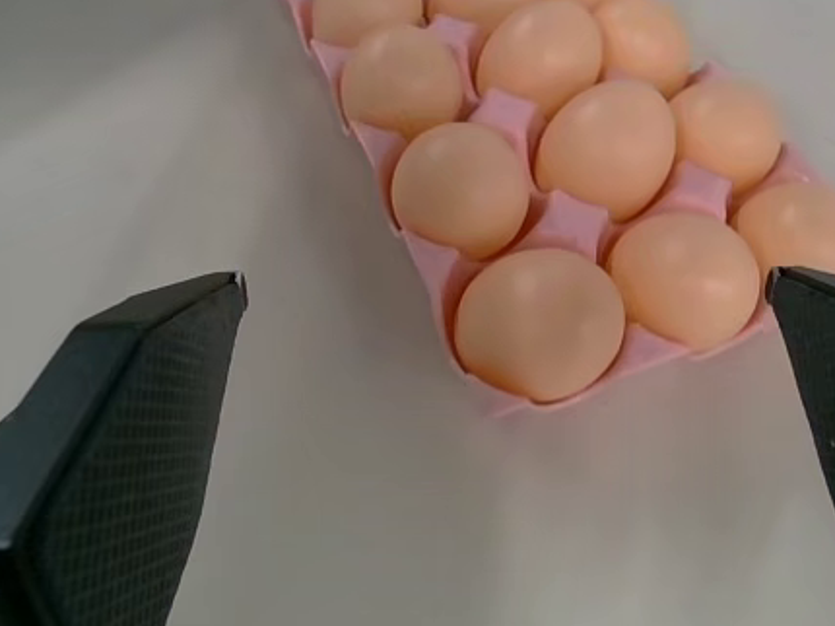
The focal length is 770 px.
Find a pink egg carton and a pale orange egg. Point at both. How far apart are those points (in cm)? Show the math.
Pink egg carton: at (564, 220), depth ≈ 21.5 cm
Pale orange egg: at (542, 313), depth ≈ 18.8 cm
Difference across the image ≈ 2.5 cm
Depth difference = 21.5 - 18.8 = 2.7 cm
Distance = √(difference across the image² + depth difference²) = √(2.5² + 2.7²) = 3.7 cm
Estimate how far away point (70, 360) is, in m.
0.070
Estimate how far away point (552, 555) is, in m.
0.189
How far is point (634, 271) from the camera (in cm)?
20.5
